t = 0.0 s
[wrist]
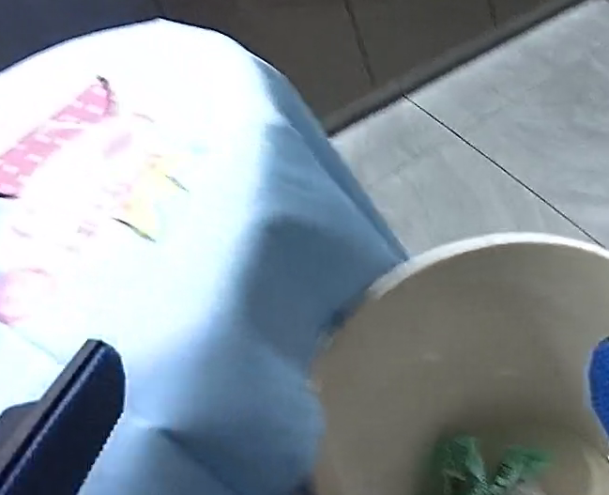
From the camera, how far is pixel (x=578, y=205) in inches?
35.1
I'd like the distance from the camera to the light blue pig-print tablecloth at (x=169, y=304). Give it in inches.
8.7
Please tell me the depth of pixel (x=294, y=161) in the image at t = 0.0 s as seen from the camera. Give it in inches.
11.1
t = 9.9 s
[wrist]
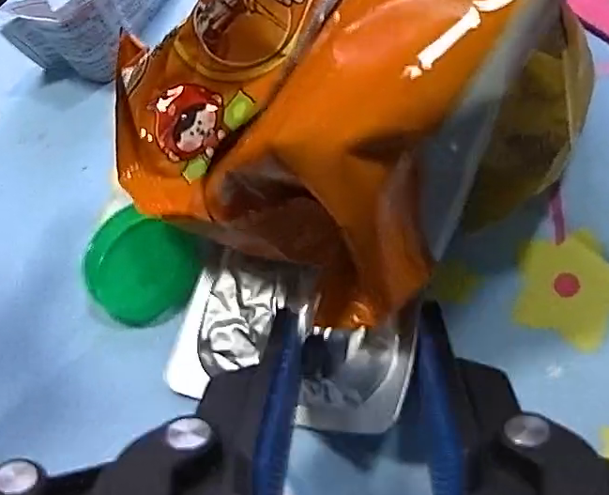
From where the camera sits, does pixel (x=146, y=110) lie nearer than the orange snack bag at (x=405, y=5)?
no
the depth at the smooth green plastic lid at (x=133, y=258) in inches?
6.6
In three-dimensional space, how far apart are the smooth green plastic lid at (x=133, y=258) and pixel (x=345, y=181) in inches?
3.7
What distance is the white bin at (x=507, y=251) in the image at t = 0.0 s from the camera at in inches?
12.0
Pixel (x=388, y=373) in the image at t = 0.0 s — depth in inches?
13.5
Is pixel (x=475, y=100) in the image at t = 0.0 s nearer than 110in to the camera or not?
yes
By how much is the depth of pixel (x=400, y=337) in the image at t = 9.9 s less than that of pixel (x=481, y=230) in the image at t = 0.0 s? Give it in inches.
32.1
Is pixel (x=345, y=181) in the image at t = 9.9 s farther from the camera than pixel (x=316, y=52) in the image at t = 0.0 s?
no
